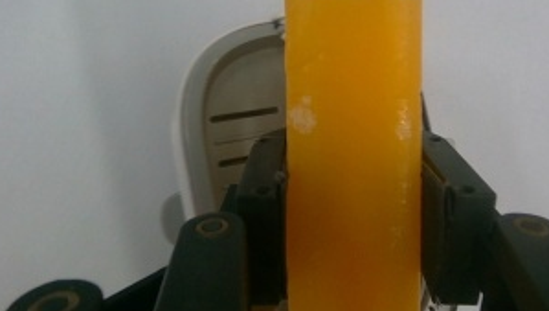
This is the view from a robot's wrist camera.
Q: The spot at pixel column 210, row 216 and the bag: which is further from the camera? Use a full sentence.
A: No bag in view, so I can't say.
Q: Find a white dish and give the pixel.
A: column 201, row 116
